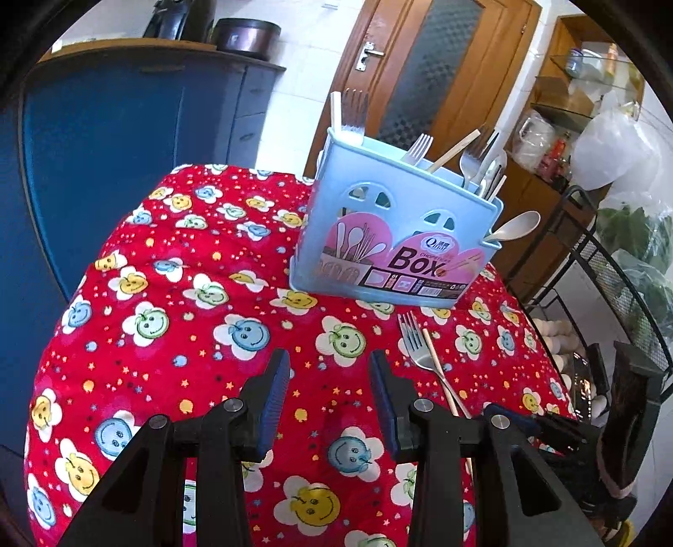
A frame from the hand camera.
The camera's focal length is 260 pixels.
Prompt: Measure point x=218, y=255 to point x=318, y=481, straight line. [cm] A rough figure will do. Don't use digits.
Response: Twenty-one centimetres.

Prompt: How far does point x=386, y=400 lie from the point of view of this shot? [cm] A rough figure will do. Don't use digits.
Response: Eight centimetres.

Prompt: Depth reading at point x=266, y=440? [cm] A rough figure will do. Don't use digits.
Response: Seven centimetres.

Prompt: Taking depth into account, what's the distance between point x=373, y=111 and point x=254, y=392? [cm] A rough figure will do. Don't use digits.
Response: One hundred thirty-nine centimetres.

